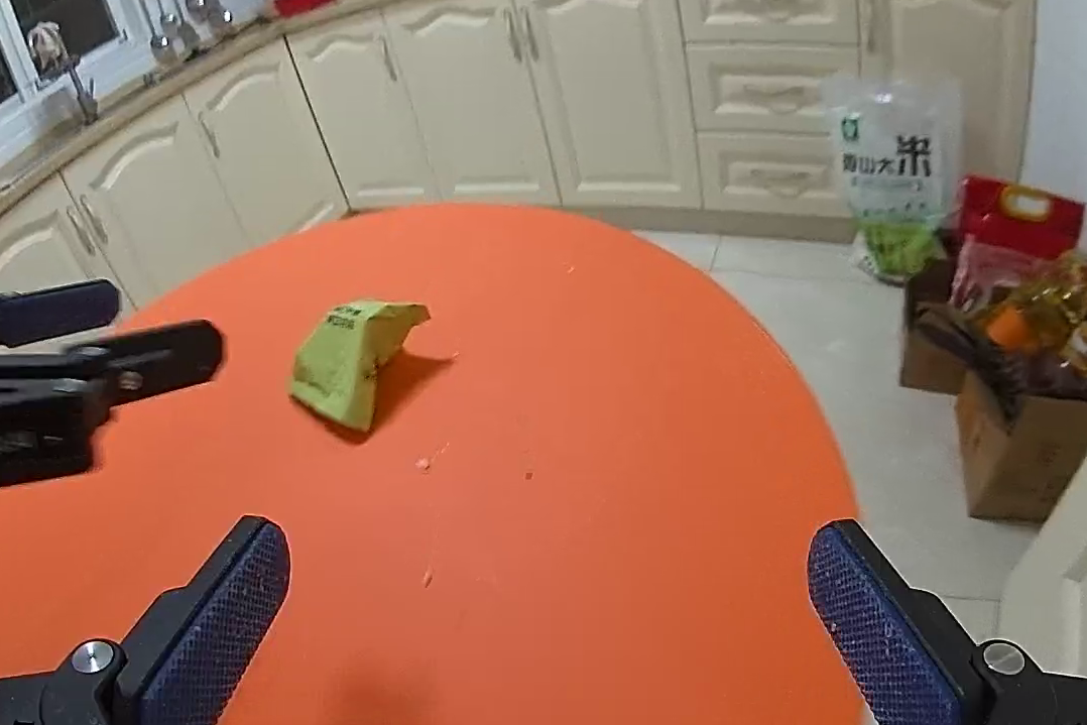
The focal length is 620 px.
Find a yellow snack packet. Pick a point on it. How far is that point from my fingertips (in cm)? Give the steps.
Where the fingertips would meet: pixel (549, 517), depth ≈ 12.9 cm
Yellow snack packet: pixel (357, 338), depth ≈ 27.3 cm
Ahead = object depth − fingertip depth = 27.3 − 12.9 = 14.4 cm
Right of the fingertips ≈ -8.6 cm
Down from the fingertips ≈ -4.0 cm
Total distance = √(ahead² + right² + down²) = √(14.4² + (-8.6)² + (-4.0)²) = 17.2 cm
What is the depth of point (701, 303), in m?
0.292
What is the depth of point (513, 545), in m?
0.213
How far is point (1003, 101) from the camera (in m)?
1.017
